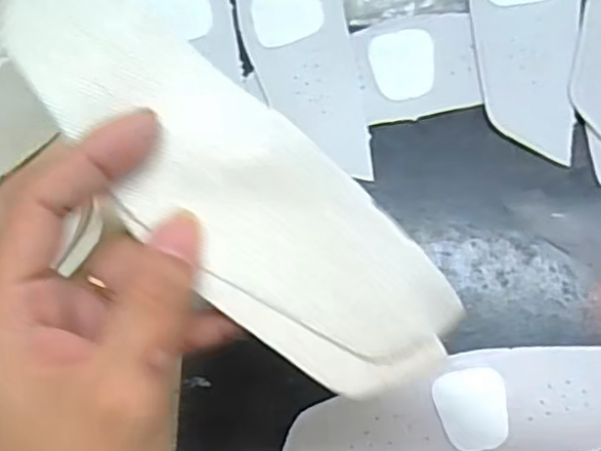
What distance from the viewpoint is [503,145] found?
1.173 feet

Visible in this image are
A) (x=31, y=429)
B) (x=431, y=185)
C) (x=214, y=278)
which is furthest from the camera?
(x=431, y=185)

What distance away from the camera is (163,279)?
181 millimetres

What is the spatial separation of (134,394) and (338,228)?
0.081 meters

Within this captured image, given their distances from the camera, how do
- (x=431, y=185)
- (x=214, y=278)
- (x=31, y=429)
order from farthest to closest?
(x=431, y=185) → (x=214, y=278) → (x=31, y=429)

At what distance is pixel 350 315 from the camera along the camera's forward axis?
209 mm

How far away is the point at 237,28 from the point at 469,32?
126mm

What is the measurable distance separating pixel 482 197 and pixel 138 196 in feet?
0.680

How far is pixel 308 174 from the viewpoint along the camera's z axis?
0.204 meters

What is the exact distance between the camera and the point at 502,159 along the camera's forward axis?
1.168 feet

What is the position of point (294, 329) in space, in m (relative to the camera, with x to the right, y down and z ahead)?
(-0.002, 0.033, 0.205)

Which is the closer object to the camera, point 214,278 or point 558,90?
point 214,278

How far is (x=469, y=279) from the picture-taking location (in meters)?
0.340

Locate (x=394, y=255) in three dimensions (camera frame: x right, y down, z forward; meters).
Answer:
(0.030, 0.010, 0.213)

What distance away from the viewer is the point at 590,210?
1.134 ft

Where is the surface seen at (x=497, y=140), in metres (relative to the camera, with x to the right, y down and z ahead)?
(0.102, -0.043, 0.359)

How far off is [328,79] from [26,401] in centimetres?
25.5

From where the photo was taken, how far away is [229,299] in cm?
20.1

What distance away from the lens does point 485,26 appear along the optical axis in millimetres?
371

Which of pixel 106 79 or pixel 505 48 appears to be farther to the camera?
pixel 505 48

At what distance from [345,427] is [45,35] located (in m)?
0.221

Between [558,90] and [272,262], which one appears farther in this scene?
[558,90]
